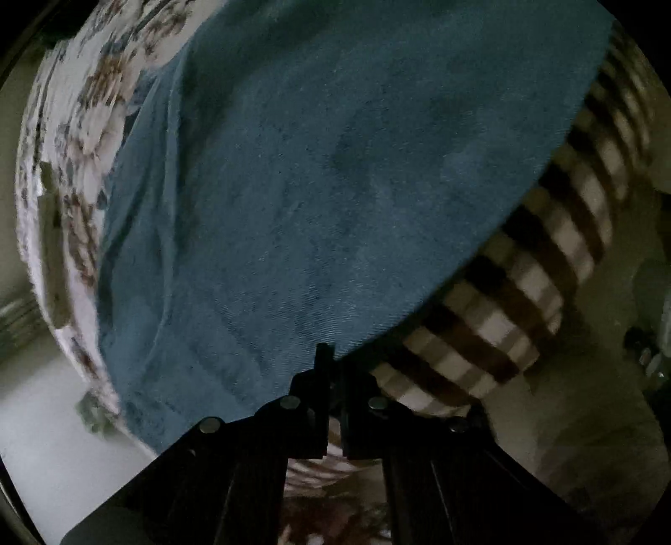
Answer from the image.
[request] Depth reading at the spot at pixel column 258, row 193?
(A) 3.4 inches
(B) 1.8 inches
[reply] A
[request] Depth reading at the spot at pixel column 354, row 169?
(A) 4.7 inches
(B) 3.0 inches
[reply] B
[request] Depth reading at the spot at pixel column 351, row 133?
(A) 2.8 inches
(B) 0.6 inches
(C) 0.3 inches
(D) 1.3 inches
[reply] A
[request] Depth reading at the spot at pixel column 373, row 116?
(A) 1.4 inches
(B) 0.7 inches
(C) 2.6 inches
(D) 0.4 inches
[reply] C
[request] Depth reading at the spot at pixel column 397, row 130?
(A) 2.6 inches
(B) 11.0 inches
(C) 6.8 inches
(D) 4.2 inches
[reply] A
[request] Depth reading at the spot at pixel column 358, row 231?
(A) 3.2 inches
(B) 4.6 inches
[reply] A
[request] What's the camera depth reading for the spot at pixel column 261, row 227?
(A) 10.3 inches
(B) 3.5 inches
(C) 7.2 inches
(D) 5.0 inches
[reply] B
